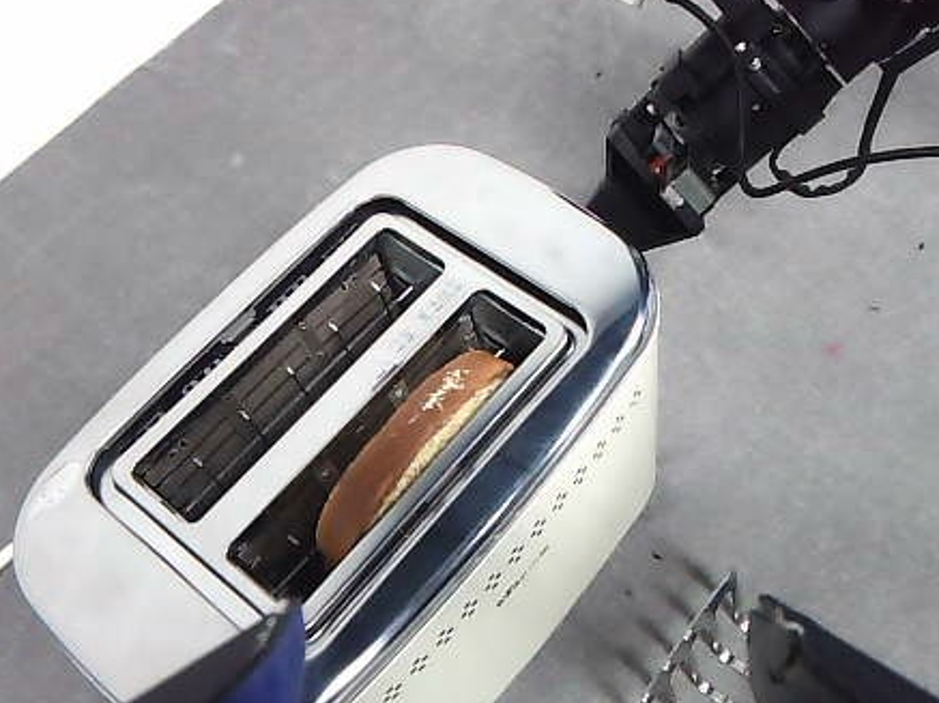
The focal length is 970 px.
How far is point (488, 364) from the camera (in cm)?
37.7
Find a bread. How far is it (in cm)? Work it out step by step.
Pixel: (415, 437)
Opposite edges: (316, 543), (488, 354)
Size in the image = sqrt((488 - 316)^2 + (543 - 354)^2) = 256 px
Actual size ≈ 9.8 cm
Depth = focal length * actual size / size in the image = 970 * 9.8 / 256 = 37.1 cm
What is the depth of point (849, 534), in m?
0.503
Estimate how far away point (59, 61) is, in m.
0.675
